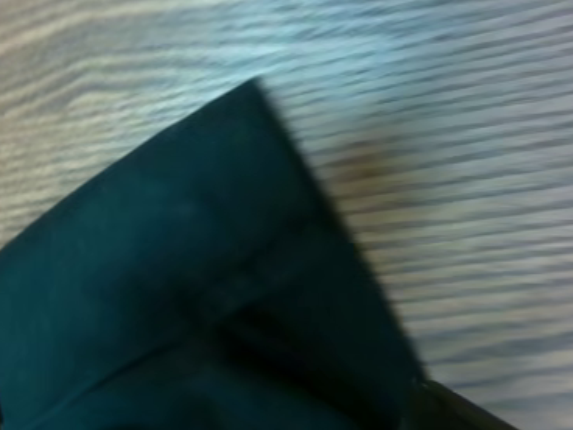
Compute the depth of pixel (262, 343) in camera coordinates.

About 15.0 cm.

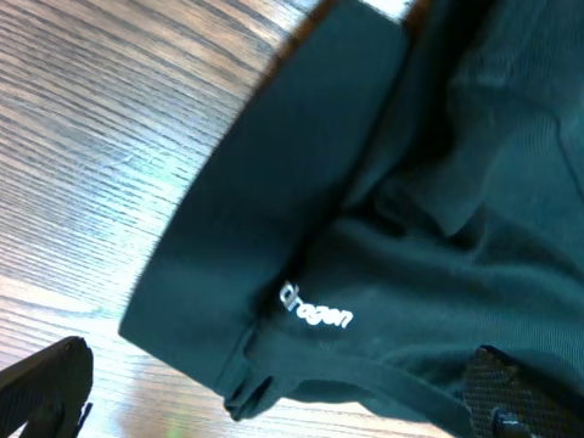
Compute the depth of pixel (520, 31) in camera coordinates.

About 11.6 cm.

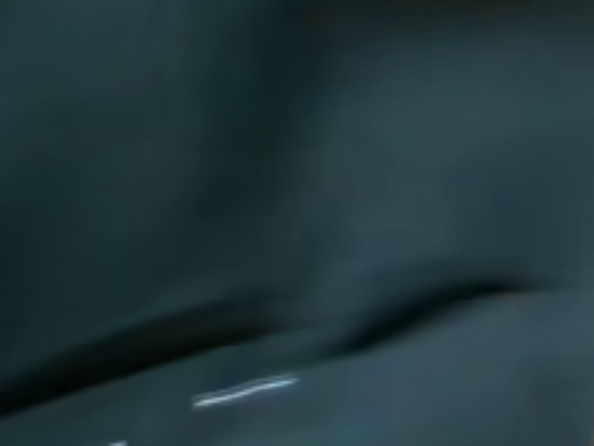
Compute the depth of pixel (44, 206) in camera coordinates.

About 21.1 cm.

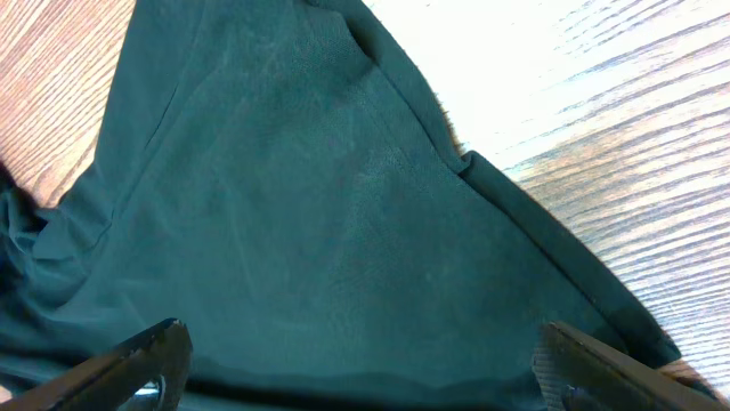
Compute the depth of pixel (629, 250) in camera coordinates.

About 17.1 cm.

